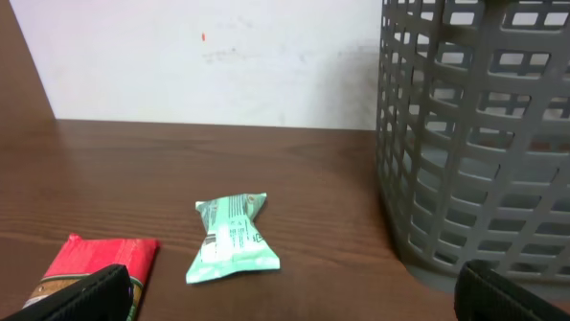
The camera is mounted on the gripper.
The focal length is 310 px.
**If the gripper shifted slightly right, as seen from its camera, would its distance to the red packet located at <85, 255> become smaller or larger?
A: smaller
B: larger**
B

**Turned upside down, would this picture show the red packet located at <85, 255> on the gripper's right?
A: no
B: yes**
B

